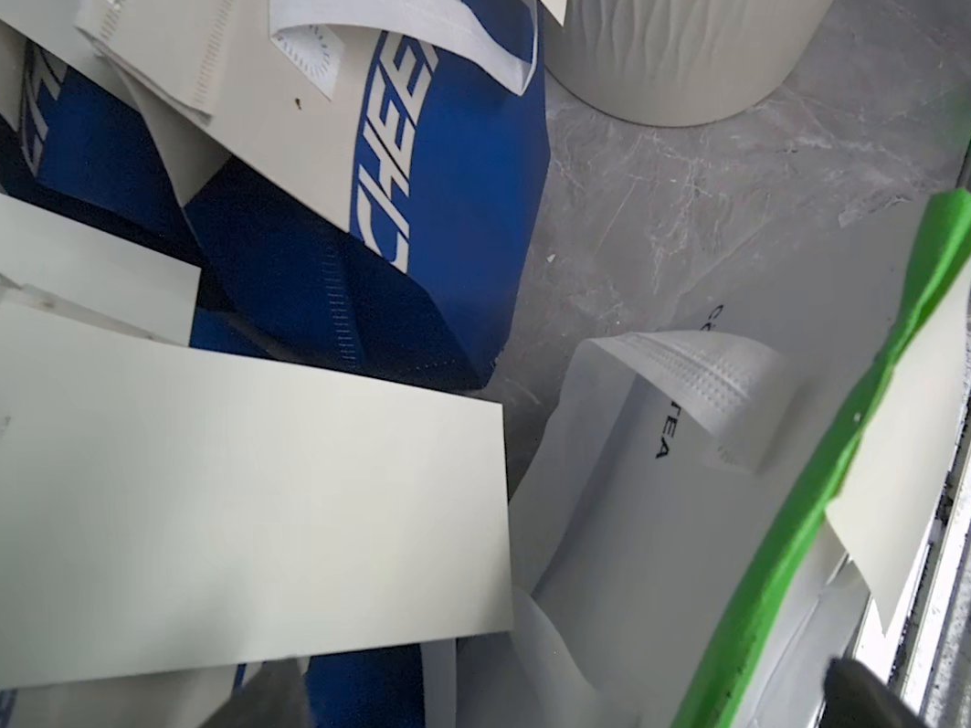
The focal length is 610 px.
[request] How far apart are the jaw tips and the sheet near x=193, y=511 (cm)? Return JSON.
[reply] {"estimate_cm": 10.9}
